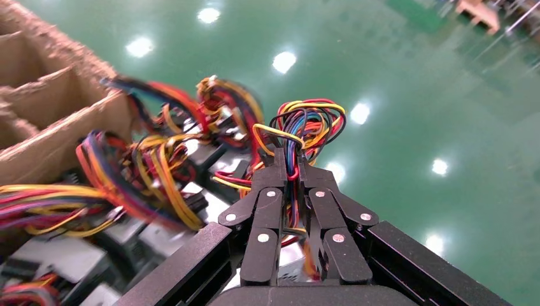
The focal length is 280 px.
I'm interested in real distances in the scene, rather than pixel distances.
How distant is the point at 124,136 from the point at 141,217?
0.17m

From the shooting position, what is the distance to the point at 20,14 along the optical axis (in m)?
0.38

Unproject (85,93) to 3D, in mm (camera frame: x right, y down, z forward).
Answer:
(-266, -90, 394)

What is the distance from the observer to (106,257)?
0.28m

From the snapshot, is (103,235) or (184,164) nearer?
(103,235)

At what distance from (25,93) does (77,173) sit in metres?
0.12

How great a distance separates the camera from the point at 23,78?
40.0 centimetres

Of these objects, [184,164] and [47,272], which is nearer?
[47,272]

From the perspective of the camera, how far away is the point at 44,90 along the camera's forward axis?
0.36 metres

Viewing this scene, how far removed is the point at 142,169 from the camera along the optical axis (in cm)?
28.3

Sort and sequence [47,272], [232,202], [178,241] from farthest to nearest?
[232,202] > [178,241] > [47,272]

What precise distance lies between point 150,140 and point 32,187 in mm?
109

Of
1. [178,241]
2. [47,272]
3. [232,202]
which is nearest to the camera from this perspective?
[47,272]

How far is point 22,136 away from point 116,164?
6.01 inches

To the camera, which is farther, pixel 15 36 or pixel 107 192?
pixel 15 36

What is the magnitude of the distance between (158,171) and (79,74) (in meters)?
0.22

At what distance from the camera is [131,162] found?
0.943 feet

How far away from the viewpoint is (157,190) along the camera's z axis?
277mm

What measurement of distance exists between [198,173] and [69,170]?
0.15m

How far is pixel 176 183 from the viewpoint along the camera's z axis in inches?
12.74

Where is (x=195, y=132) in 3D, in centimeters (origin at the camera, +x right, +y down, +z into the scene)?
(-10.3, -3.2, 37.2)

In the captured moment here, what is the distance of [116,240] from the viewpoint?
28.6 cm

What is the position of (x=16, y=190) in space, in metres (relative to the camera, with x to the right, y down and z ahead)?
(-0.225, 0.031, 0.243)
